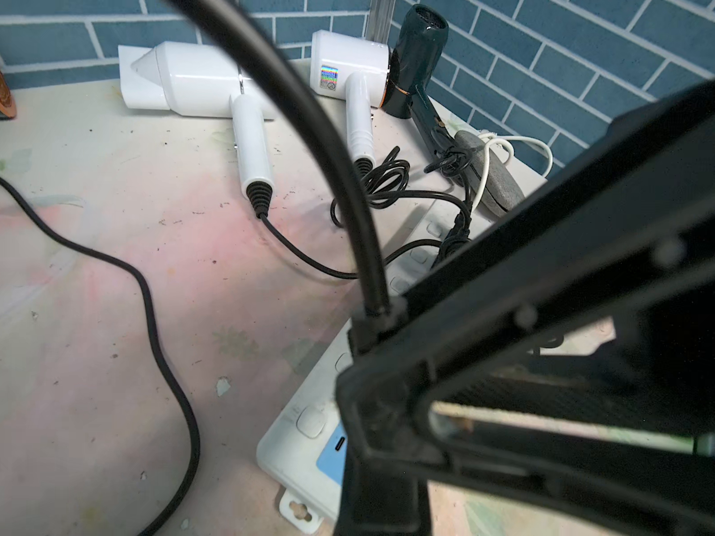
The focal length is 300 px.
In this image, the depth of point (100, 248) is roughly 0.248 meters.
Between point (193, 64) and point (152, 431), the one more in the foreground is point (152, 431).
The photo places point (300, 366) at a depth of 0.222 meters.
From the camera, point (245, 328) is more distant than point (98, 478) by 0.066 meters.
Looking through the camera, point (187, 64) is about 0.331 meters away.
